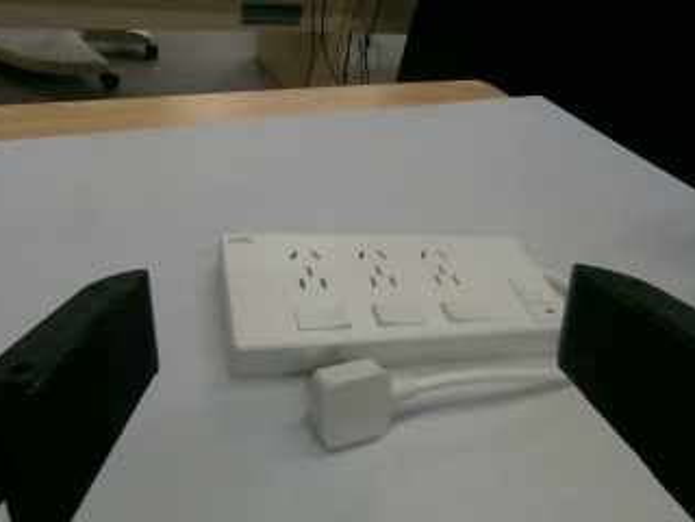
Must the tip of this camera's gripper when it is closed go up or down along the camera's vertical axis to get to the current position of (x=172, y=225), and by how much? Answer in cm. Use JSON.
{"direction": "up", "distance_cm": 3.1}

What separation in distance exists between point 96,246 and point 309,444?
0.18 m

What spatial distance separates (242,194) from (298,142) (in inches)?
4.11

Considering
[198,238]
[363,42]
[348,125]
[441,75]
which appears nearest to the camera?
[198,238]

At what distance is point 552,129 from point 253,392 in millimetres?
545

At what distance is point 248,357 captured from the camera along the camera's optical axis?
0.23 m

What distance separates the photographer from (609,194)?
1.672ft

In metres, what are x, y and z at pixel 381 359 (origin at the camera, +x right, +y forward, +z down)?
(0.018, 0.261, 0.054)

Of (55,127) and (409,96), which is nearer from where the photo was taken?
(55,127)

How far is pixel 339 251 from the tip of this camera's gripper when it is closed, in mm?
182

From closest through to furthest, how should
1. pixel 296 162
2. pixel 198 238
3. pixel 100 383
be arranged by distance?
1. pixel 100 383
2. pixel 198 238
3. pixel 296 162

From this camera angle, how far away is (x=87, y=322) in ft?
0.23

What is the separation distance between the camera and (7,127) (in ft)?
1.23

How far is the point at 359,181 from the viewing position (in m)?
0.41

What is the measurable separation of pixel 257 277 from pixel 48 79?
5.932ft

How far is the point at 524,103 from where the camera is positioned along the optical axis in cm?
66.7

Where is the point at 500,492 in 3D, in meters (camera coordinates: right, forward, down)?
(0.072, 0.231, 0.110)

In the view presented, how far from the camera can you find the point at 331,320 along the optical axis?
0.25m

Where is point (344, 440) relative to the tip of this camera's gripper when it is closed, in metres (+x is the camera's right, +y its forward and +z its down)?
(-0.003, 0.109, 0.078)

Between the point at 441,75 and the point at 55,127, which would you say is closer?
the point at 55,127

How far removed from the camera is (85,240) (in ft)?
0.92

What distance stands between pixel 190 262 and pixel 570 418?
9.48 inches

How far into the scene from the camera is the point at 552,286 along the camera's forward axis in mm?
360

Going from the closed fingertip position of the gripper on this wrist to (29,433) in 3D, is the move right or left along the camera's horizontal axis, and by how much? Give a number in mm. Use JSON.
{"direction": "left", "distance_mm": 42}

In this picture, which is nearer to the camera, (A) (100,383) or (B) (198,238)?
(A) (100,383)

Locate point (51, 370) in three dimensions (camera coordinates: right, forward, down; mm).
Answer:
(-40, 60, 15)

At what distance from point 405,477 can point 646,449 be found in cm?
16.0
